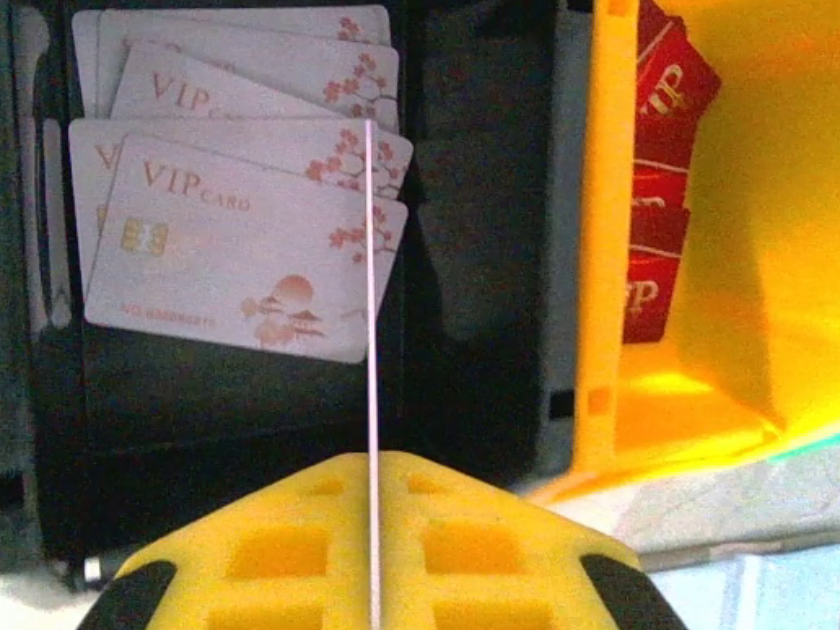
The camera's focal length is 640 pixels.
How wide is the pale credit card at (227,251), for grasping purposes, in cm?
Best guess: 5.3 cm.
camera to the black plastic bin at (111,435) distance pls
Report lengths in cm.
Maybe 18.6 cm.
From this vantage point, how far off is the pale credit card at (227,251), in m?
The pale credit card at (227,251) sits about 0.186 m away.
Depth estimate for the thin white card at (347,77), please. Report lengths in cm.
I'd estimate 19.2 cm.
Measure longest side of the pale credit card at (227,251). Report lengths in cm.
It's about 7.8 cm long.
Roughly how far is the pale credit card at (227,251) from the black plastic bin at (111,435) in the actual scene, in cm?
That's roughly 6.4 cm.
